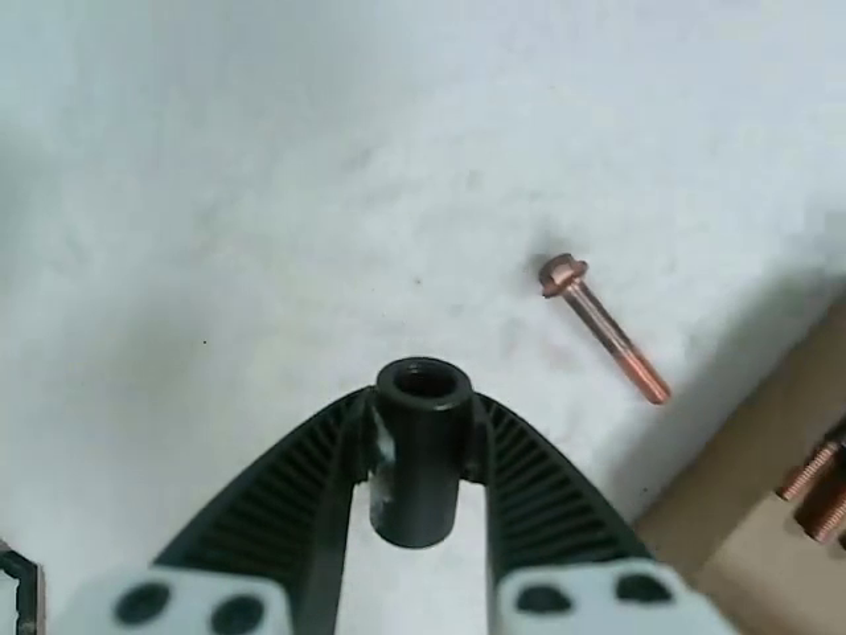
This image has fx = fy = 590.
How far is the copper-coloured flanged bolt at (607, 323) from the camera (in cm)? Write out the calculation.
Physical span ≈ 6.4 cm
Endpoints: (546, 262), (657, 372)
Apparent span = √((657 − 546)² + (372 − 262)²) = 156 px
Depth = focal length × physical span / apparent span = 590 × 6.4 / 156 = 24.2 cm
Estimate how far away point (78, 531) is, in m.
0.25
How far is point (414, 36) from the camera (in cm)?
22.0
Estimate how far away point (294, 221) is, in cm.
23.3
